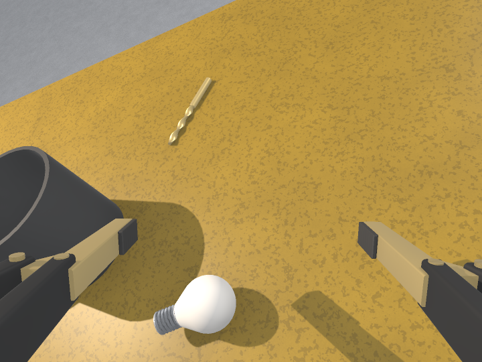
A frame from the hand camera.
<question>L/R offset to the bulb from the tips?
a: 25 mm left
b: 25 mm right</question>
<answer>a</answer>
<question>To point the jaws dead-on at the mug, how much should they move horizontally and vertically in the gripper's own frame?
a: 118 mm right; 0 mm up
b: 118 mm left; 0 mm up</question>
<answer>b</answer>
<question>Which is closer to the manipulator's fingertips, the drill bit or the point at (223, 214)?
a: the point at (223, 214)
b: the drill bit</question>
<answer>a</answer>
